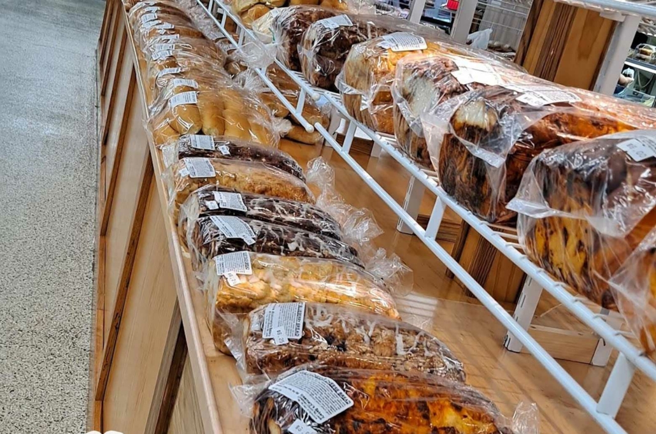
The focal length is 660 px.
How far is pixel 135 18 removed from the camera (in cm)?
299

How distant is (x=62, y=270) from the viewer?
2.77 metres

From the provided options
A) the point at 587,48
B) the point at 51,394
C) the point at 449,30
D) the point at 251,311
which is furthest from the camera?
the point at 449,30

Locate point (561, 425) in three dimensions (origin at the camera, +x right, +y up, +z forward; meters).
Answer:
(0.36, -0.32, 1.02)

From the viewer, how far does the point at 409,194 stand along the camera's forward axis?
1.78 m

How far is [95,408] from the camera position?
81.8 inches

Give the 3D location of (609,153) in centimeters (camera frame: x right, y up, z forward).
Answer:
(25, 6, 59)

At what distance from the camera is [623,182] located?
556 millimetres

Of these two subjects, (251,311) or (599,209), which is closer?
(599,209)

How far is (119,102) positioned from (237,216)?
8.02ft

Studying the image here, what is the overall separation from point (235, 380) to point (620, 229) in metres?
0.57

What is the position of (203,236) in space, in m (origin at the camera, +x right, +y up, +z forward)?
(-0.20, -0.03, 1.09)

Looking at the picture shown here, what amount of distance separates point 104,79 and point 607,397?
4721 millimetres

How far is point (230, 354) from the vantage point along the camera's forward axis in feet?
3.19

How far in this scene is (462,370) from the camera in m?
0.89

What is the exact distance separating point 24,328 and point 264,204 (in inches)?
61.6

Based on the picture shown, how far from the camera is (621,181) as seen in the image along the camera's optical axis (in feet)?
1.83

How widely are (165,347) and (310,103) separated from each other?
1.24 metres

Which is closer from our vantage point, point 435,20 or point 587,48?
point 587,48

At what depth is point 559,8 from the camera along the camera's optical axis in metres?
1.31

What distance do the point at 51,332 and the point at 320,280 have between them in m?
1.73

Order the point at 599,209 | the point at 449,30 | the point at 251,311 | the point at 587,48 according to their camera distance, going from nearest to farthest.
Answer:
the point at 599,209
the point at 251,311
the point at 587,48
the point at 449,30

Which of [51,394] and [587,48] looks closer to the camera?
[587,48]
